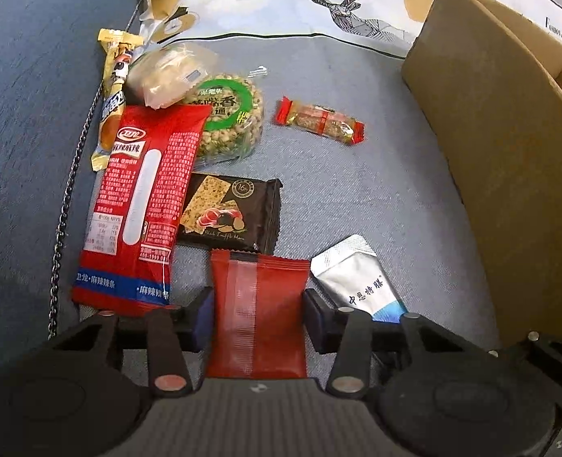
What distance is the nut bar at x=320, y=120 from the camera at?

roughly 9 in

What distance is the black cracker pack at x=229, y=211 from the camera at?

roughly 7 in

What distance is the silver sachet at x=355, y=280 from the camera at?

roughly 7 in

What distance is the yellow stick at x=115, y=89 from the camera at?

roughly 7 in

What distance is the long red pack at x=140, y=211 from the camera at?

roughly 6 in

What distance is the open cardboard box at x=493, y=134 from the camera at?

roughly 7 in

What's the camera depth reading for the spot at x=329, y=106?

roughly 10 in

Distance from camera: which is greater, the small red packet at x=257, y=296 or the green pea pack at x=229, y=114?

the green pea pack

